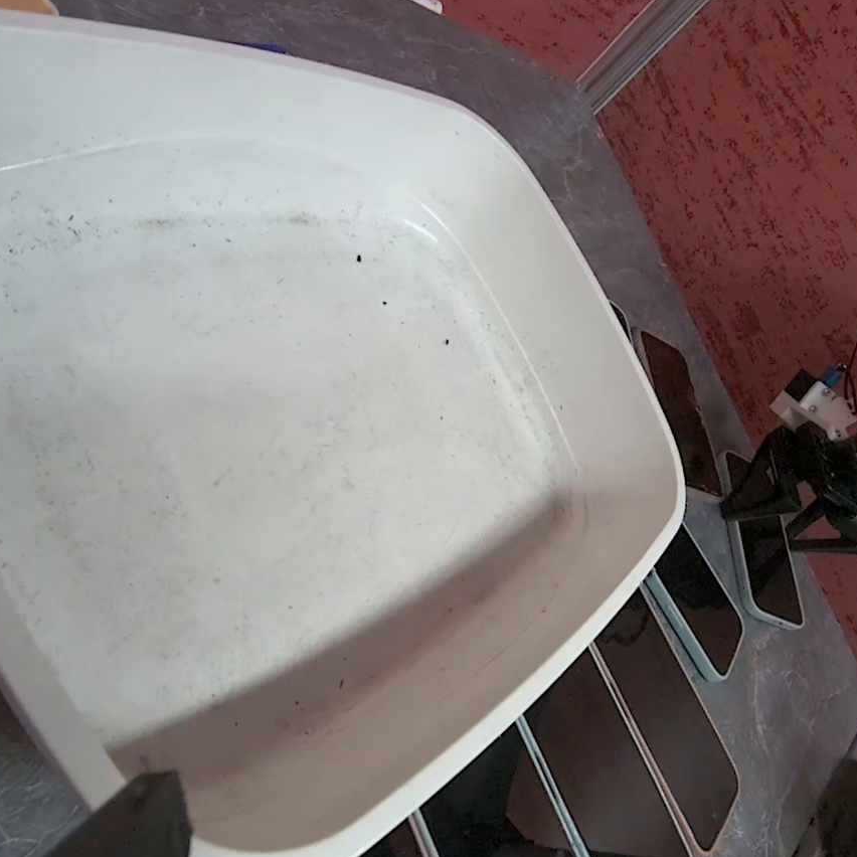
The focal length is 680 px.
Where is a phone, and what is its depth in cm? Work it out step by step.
Pixel: (682, 392)
Edges: (656, 337), (708, 492)
Span in the image = √((708 − 656)² + (492 − 337)²) = 163 px
Real span ≈ 14.6 cm
Distance = focal length × real span ÷ span in the image = 680 × 14.6 ÷ 163 = 60.9 cm
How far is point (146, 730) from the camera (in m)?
0.235
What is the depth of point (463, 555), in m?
0.365
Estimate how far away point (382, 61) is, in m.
0.527
